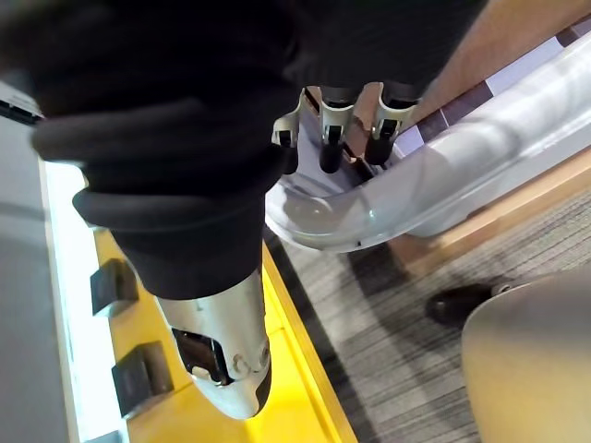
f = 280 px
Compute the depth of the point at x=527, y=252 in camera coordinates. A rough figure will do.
503 millimeters
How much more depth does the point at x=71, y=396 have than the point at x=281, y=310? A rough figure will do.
335 millimeters
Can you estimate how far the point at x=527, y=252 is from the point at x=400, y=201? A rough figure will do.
525 millimeters
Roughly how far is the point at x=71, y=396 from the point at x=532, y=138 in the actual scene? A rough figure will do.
1156 millimeters
